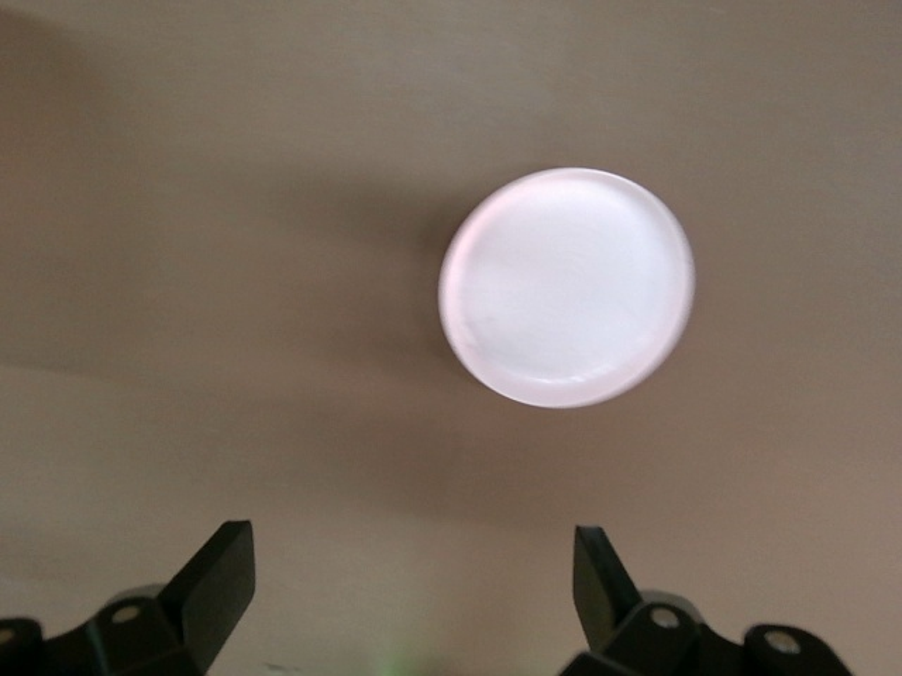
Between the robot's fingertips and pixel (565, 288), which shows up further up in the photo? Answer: pixel (565, 288)
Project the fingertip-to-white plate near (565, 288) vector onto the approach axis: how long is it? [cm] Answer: roughly 26.8 centimetres
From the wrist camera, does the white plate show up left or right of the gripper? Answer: right
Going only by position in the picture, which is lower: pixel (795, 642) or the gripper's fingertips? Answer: pixel (795, 642)
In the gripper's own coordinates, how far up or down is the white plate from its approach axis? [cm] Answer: up 7.0 centimetres
